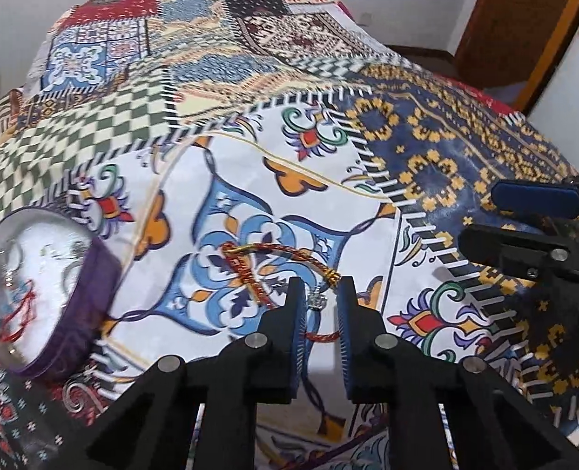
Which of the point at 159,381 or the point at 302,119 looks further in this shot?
the point at 302,119

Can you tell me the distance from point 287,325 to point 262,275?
0.067 meters

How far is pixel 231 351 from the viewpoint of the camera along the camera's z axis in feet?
0.255

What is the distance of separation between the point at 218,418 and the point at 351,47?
1.832 ft

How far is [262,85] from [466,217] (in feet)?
0.621

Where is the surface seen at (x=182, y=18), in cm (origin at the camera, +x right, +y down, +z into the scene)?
(-23.3, -42.3, 42.3)

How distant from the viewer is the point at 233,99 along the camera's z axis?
0.656ft

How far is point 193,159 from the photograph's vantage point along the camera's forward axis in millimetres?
160

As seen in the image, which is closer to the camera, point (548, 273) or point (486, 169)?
point (548, 273)

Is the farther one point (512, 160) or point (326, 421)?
point (512, 160)

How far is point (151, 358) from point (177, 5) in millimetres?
654

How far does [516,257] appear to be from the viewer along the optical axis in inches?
3.25

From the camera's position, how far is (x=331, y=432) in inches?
4.37

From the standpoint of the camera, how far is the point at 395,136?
7.35 inches

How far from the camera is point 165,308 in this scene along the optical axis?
14.0 cm

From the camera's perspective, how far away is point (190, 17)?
426 mm

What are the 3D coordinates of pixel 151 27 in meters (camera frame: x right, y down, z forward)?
(-0.288, -0.392, 0.401)

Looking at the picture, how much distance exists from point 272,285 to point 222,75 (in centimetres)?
20.3

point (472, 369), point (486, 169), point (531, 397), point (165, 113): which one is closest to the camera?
point (472, 369)

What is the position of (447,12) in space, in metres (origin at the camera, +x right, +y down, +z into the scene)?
(1.062, -1.557, 1.319)

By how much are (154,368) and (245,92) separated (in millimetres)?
207

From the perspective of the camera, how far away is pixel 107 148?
0.159 m

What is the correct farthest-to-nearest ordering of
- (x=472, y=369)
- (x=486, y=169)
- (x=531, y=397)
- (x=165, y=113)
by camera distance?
(x=165, y=113) > (x=486, y=169) > (x=531, y=397) > (x=472, y=369)
